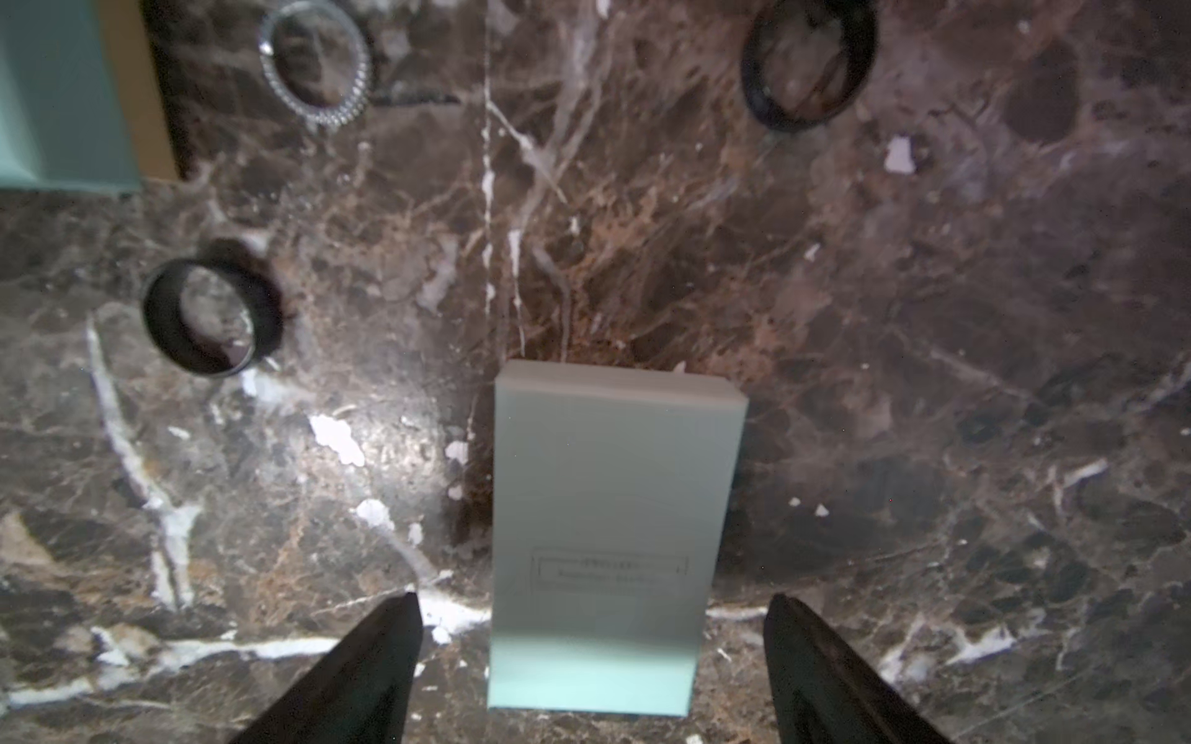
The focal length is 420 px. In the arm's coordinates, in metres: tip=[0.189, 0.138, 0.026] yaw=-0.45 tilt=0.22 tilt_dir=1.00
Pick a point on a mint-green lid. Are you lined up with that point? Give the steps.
Mint-green lid: pixel (611, 514)
Spot straight below the gripper: (591, 614)
Offset right in the image ≈ 0.004 m
Offset up in the image ≈ 0.024 m
Image right, in the arm's axes = (cos(yaw), sin(yaw)) = (cos(-0.45), sin(-0.45)) = (0.900, -0.435)
Image up, in the arm's axes = (-sin(yaw), cos(yaw)) = (0.435, 0.900)
Move = offset right × image right + offset up × image up = 0.004 × (0.900, -0.435) + 0.024 × (0.435, 0.900) = (0.014, 0.020) m
Target = tip + move = (0.189, 0.138) + (0.014, 0.020) = (0.203, 0.158) m
Length of the move = √(0.014² + 0.020²) = 0.024 m
Lined up (within 0.02 m)? 0.024 ≥ 0.02, so no
